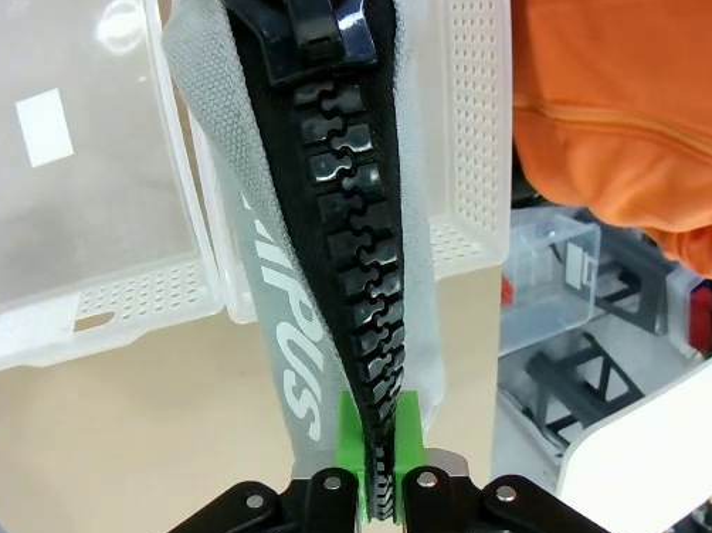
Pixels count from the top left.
1. So how far away from us is the spot at (x=663, y=475) in this picture?
Looks like 33.6 in.
2. So how far away from us is the spot at (x=485, y=506) in this picture?
Looks like 3.8 in.
3. So how far away from us is the spot at (x=548, y=380) in this picture?
Looks like 66.3 in.
4. So how far away from us is the spot at (x=230, y=431) in this picture?
Looks like 18.4 in.
5. So how far away from us is the spot at (x=539, y=167) in this picture?
Looks like 17.8 in.
